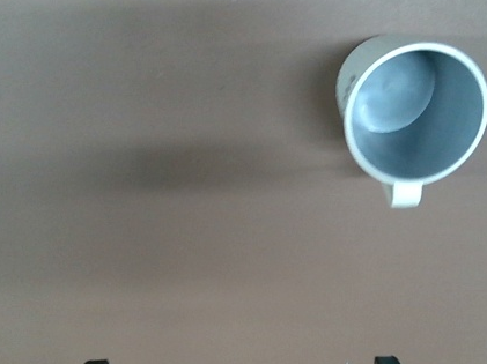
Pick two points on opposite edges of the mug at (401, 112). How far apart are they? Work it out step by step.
True size ~ 8.4 cm
Endpoints: (353, 157), (464, 54)
Size in pixels = sqrt((464 - 353)**2 + (157 - 54)**2) = 151 px
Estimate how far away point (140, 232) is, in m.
0.411
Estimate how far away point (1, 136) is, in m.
0.378
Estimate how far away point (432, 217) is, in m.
0.388
